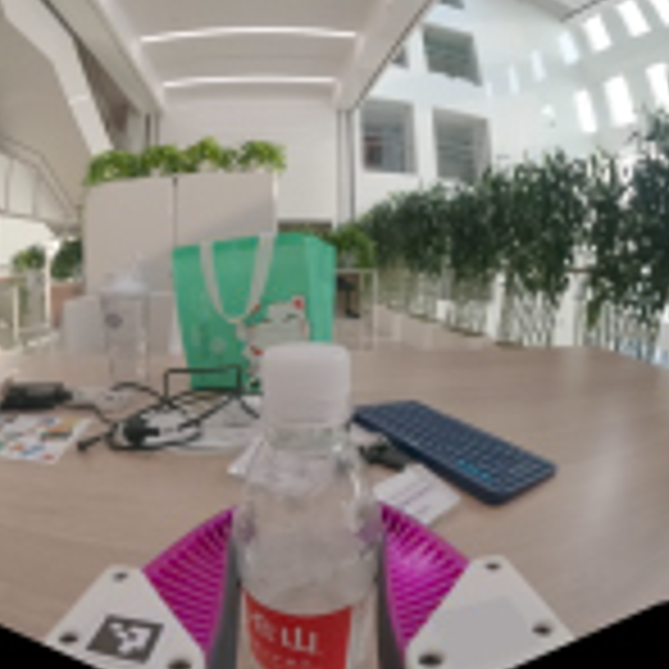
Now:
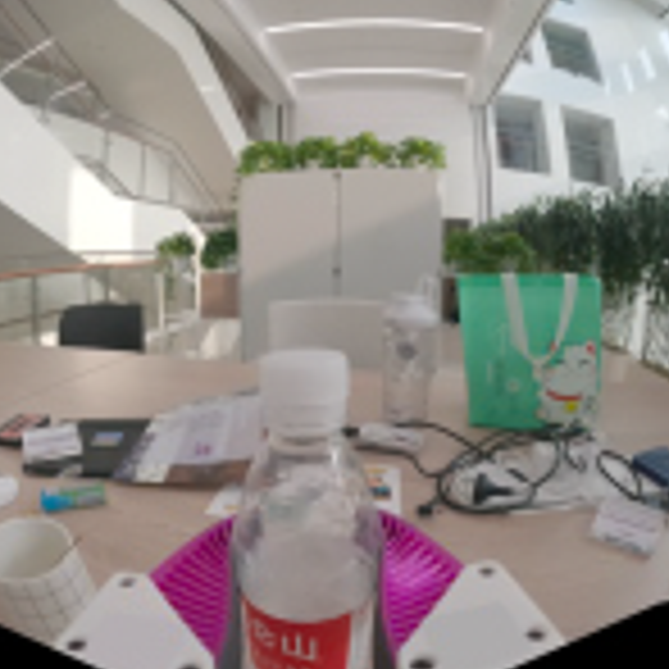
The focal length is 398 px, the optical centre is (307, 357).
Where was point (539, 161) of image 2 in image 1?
[406, 162]
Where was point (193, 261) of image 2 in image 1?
[43, 273]
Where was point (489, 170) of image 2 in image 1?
[352, 173]
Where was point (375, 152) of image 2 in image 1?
[215, 157]
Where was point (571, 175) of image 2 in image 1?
[438, 174]
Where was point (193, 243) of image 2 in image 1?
[43, 255]
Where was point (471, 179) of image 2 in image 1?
[332, 182]
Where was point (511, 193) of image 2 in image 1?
[374, 193]
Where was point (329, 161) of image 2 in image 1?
[171, 167]
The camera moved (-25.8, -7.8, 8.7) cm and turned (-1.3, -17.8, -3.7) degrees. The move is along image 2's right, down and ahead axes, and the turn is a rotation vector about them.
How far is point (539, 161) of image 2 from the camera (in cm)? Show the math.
In image 1: (406, 162)
Lens distortion: too large to triangulate
Depth by eye: about 558.9 cm
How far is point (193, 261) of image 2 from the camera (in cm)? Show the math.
In image 1: (43, 273)
Lens distortion: too large to triangulate
Depth by eye: about 320.6 cm
